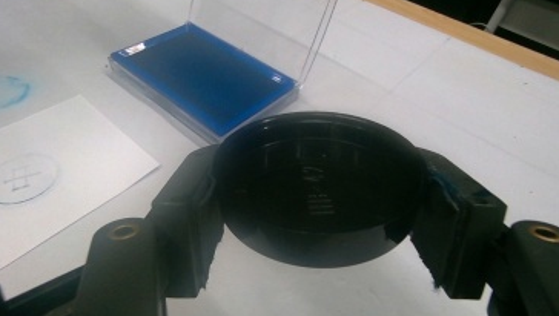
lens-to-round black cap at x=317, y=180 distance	3.5 inches
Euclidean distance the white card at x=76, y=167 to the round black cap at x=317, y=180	7.5 inches
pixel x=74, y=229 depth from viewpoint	7.4 inches
